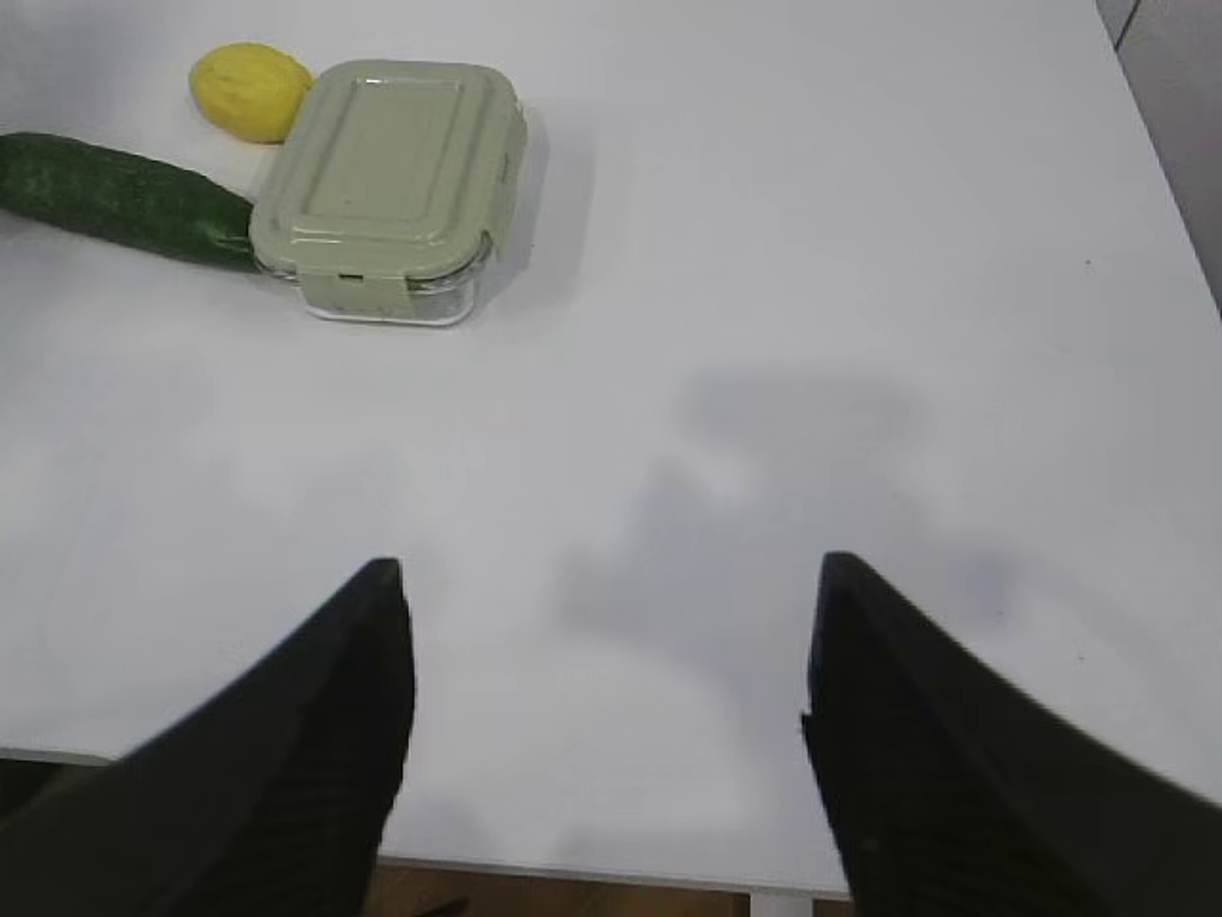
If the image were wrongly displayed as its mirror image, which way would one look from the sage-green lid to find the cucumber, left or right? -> right
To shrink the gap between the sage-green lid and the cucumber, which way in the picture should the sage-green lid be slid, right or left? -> left
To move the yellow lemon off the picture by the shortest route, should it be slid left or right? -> left
